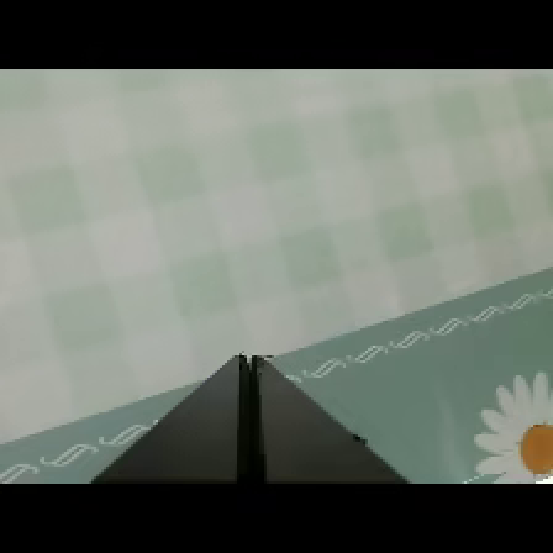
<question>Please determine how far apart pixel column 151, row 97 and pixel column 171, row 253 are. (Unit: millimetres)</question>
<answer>103 millimetres</answer>
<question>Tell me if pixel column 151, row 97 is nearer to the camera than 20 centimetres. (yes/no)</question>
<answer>no</answer>
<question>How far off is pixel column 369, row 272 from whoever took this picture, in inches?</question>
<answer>16.6 inches</answer>
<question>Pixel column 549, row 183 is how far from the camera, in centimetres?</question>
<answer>48.0 centimetres</answer>
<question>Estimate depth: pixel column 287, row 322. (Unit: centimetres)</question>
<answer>40.0 centimetres</answer>
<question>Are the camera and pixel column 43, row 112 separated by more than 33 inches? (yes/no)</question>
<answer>no</answer>
